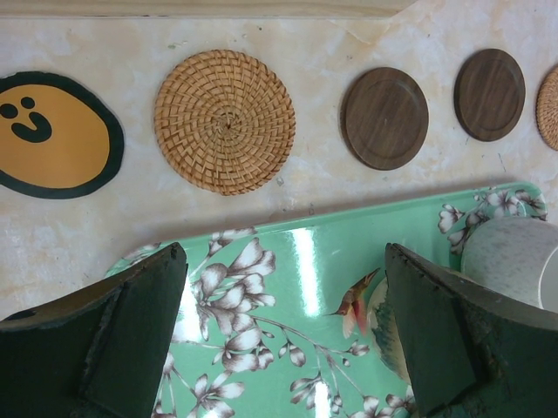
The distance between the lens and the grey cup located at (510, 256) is 28.9 cm.
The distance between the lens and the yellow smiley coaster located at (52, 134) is 22.4 cm.
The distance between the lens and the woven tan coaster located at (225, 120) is 25.8 cm.
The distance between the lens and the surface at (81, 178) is 23.4 cm.
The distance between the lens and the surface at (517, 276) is 28.1 cm.
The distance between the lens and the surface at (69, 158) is 23.0 cm.
